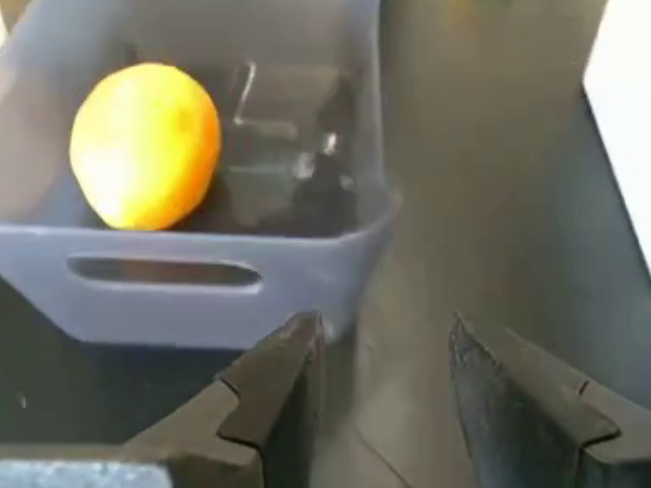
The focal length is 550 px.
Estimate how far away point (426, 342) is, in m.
0.221
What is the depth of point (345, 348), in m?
0.218
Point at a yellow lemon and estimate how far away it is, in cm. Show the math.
Pixel: (147, 132)
Edges: (70, 146), (218, 146)
Apparent span = 218 − 70 = 148 px
Actual span ≈ 5.5 cm
Distance = focal length × actual span / apparent span = 550 × 5.5 / 148 = 20.4 cm
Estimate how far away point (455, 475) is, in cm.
19.1
